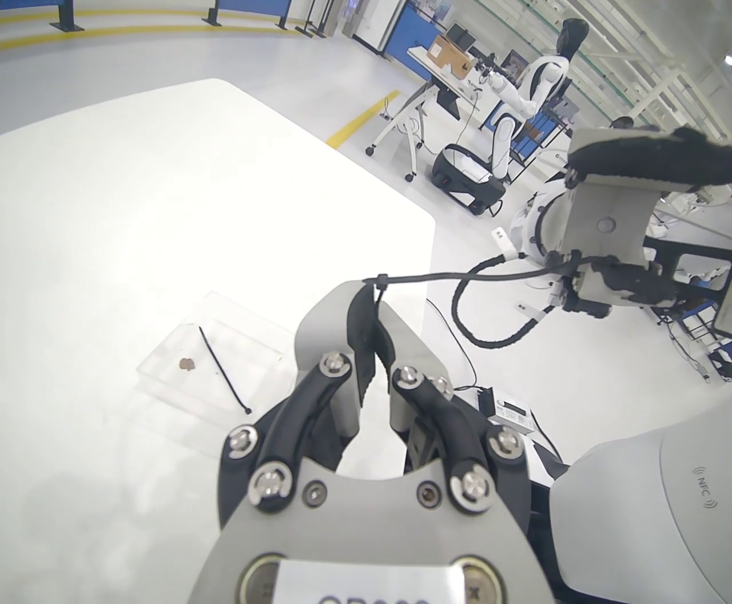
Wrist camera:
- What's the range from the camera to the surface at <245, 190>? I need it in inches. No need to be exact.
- 17 in from the camera.
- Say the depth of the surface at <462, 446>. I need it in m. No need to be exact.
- Roughly 0.07 m.
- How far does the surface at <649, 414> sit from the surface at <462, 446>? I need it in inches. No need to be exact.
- roughly 130 in
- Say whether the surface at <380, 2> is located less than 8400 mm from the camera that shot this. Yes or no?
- yes
